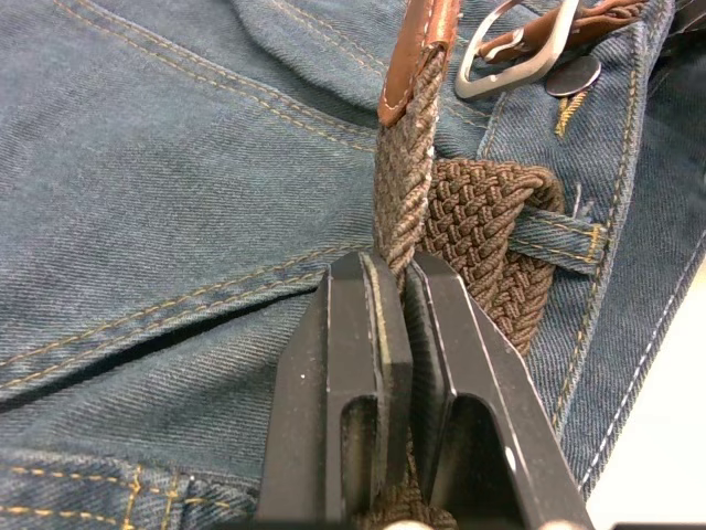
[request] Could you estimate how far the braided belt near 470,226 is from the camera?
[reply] 10.1cm
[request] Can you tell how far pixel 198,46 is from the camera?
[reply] 15.9cm
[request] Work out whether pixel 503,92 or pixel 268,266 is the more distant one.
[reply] Pixel 503,92
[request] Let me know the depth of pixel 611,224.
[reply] 10.4cm
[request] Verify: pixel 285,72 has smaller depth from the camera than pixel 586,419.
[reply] No
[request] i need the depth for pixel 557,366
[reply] 9.9cm
